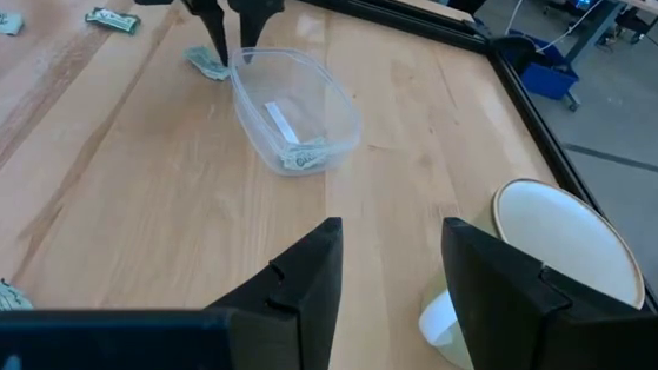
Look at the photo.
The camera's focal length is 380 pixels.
(1) If y increases upward from the bottom of the image, is the y of the mug seen at <533, 210> minus the y of the white strip seen at <272, 106> positive or negative?
Solution: Negative.
(2) Suppose I flip the picture like a mirror. Where does the mug seen at <533, 210> land relative to the white strip seen at <272, 106>: left or right?
Solution: Left.
(3) A person stands opposite the camera, facing it. Is 'reach right from the white strip seen at <272, 106>' the right advice for getting the mug seen at <533, 210>?
Solution: No.
(4) With a depth crop keeping only points closer than some threshold, which of the mug seen at <533, 210> or the white strip seen at <272, 106> could be kept while the other is removed?
Solution: The mug.
(5) To touch the mug seen at <533, 210>, would the camera have to travel farther than the white strip seen at <272, 106> is from it?
Solution: No.
